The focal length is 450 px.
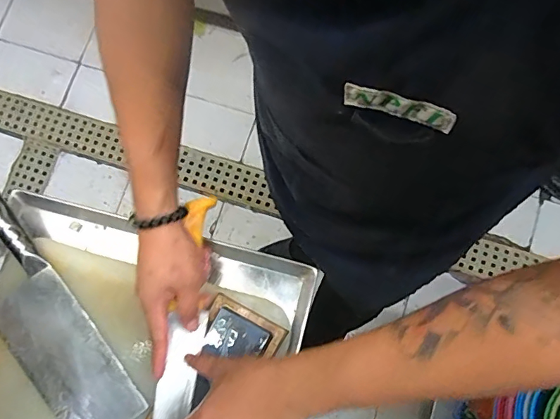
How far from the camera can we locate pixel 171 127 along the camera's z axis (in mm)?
434

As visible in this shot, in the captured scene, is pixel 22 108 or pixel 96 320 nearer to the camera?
pixel 96 320

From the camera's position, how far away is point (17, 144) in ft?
4.649

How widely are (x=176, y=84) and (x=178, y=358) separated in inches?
10.61

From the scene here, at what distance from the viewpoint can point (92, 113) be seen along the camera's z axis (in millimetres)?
1469

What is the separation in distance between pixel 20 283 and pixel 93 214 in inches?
4.73

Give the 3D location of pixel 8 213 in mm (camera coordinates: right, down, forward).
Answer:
(-311, 6, 507)

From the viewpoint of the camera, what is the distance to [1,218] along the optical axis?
0.498 m

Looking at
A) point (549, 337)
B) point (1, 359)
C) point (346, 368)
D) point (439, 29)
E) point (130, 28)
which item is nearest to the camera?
point (439, 29)

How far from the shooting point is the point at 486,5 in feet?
0.667

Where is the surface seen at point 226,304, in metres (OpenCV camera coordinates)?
(-0.061, 0.110, 0.501)

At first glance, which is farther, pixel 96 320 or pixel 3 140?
pixel 3 140

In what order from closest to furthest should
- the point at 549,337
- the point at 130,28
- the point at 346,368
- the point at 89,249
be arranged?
1. the point at 549,337
2. the point at 346,368
3. the point at 130,28
4. the point at 89,249

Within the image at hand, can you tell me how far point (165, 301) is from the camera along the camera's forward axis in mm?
439

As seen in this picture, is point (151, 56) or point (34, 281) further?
point (34, 281)

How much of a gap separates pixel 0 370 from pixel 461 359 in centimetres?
48.5

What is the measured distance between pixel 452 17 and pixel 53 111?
150.2 cm

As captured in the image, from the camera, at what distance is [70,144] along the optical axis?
142.3 centimetres

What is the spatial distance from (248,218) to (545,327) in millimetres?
1133

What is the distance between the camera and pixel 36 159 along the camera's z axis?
4.614 ft

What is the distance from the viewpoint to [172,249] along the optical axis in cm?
42.7

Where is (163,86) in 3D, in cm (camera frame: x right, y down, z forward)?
(-10.6, -10.8, 42.3)

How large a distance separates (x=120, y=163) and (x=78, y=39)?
46.4 cm
